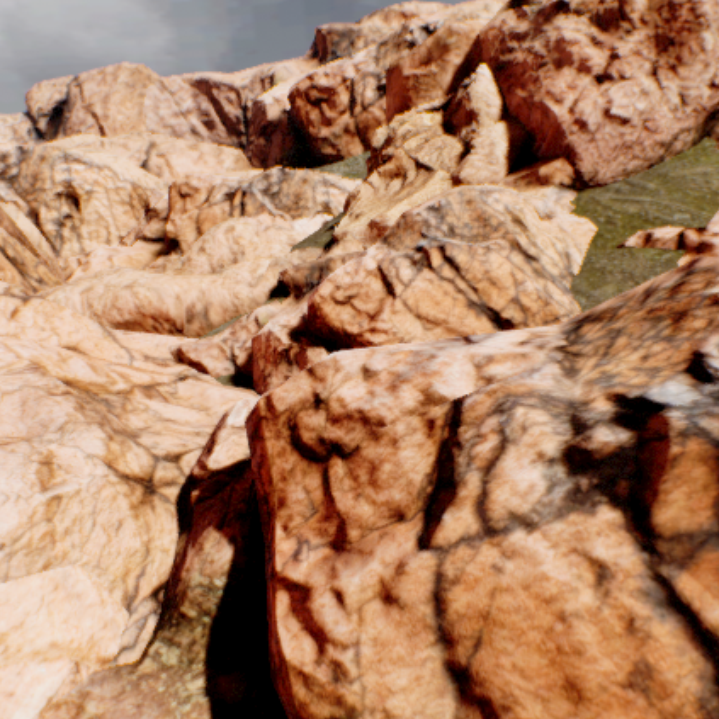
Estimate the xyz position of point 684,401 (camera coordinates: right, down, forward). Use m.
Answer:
(3.00, 0.42, 5.27)

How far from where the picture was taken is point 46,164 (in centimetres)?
4736

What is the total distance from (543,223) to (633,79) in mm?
5051

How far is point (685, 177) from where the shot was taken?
14.8 metres

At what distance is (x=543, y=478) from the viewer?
5457 mm

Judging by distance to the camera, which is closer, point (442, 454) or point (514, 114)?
point (442, 454)

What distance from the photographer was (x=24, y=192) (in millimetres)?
47276

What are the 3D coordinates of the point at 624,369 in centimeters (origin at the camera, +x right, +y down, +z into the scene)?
(285, 13, 612)

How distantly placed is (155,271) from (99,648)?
31.4 metres

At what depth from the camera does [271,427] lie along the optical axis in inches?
312

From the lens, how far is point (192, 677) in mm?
7594

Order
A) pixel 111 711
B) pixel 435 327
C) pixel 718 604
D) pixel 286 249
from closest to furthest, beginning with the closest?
pixel 718 604
pixel 111 711
pixel 435 327
pixel 286 249

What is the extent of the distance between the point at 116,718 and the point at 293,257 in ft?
45.0

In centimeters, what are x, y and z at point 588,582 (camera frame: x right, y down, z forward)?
(206, 203, 496)

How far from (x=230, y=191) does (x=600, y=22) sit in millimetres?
25746

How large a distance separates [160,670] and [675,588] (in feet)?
22.9

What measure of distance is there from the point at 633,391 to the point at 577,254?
30.8 ft

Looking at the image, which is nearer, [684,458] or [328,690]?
[684,458]

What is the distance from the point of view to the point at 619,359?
6335mm

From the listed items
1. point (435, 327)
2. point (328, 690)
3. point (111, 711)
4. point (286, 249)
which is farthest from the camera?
point (286, 249)

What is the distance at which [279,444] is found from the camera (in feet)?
25.6

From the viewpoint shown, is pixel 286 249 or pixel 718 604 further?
pixel 286 249

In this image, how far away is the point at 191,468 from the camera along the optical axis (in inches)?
429
